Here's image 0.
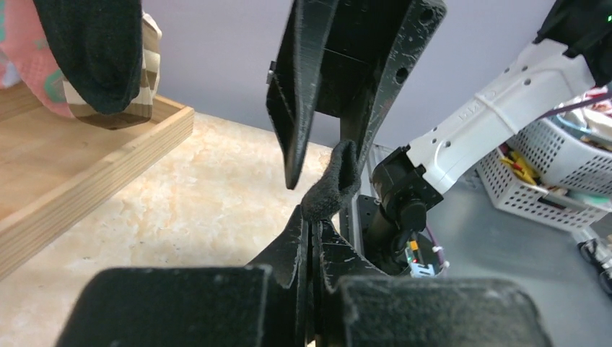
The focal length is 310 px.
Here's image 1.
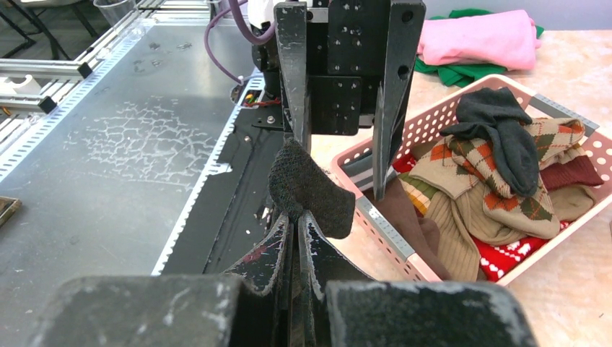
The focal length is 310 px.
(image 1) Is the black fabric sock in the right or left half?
Right.
